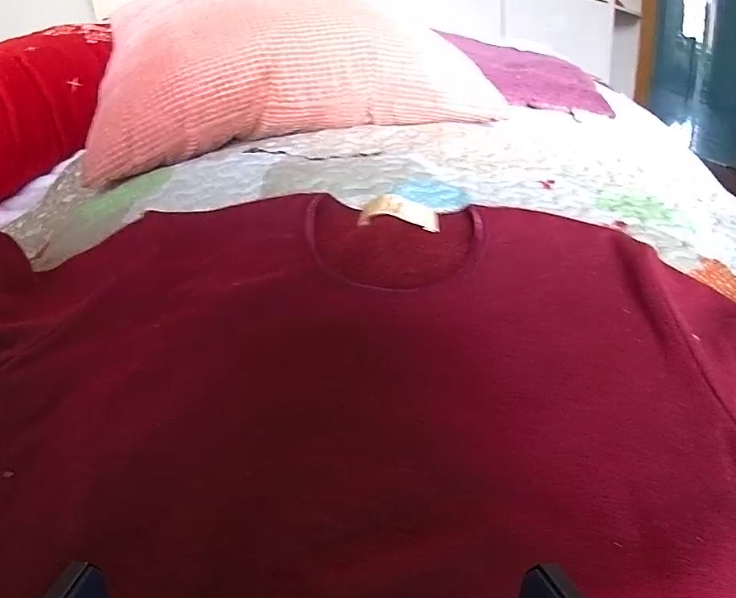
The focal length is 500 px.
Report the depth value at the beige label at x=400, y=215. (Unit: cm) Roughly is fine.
It's about 30 cm away.
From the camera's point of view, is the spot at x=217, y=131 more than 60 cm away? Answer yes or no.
No
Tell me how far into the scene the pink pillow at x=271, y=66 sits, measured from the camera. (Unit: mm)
Depth: 402 mm.
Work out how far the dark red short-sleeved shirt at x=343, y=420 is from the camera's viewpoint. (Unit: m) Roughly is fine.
Estimated at 0.17 m.
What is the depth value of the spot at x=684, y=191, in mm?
It's roughly 392 mm from the lens.
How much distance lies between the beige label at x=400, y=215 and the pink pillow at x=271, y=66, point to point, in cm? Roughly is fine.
~21 cm
